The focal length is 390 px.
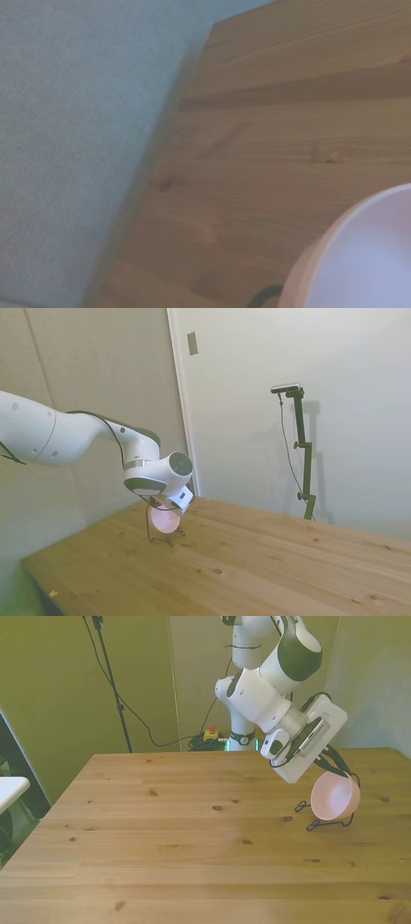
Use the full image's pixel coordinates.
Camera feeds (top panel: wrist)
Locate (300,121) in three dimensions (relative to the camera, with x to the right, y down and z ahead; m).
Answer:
(0.091, -0.033, 0.376)

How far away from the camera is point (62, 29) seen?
518mm

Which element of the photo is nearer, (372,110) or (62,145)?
(372,110)

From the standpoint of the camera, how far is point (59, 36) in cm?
51.8

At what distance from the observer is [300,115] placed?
14.90 inches

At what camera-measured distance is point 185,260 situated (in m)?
0.40

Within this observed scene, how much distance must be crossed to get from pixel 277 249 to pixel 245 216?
0.05 metres

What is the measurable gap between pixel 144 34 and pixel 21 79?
0.18 m

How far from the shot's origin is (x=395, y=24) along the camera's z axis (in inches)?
13.60

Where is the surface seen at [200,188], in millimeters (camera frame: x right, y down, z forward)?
(-4, 36, 440)

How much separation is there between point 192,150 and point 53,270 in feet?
0.84

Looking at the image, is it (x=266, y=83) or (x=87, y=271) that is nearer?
(x=266, y=83)

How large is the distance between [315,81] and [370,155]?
0.353ft

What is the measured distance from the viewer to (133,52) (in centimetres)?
57.7

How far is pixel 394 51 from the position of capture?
0.33m

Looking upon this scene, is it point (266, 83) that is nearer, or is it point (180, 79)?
point (266, 83)

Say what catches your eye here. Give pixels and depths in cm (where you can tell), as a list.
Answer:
- desk (276, 127): 39.5 cm
- bowl (366, 256)

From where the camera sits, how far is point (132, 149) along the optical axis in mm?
588
